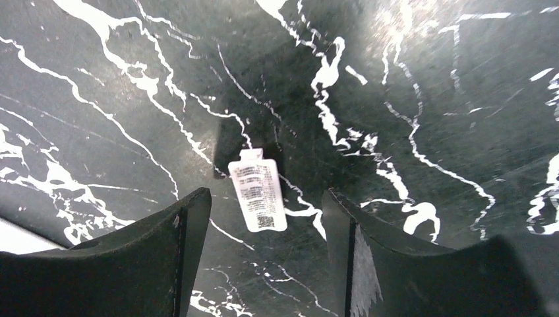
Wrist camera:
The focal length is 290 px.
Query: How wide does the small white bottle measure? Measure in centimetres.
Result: 2.4 centimetres.
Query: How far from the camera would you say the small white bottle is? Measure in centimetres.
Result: 14.8 centimetres.
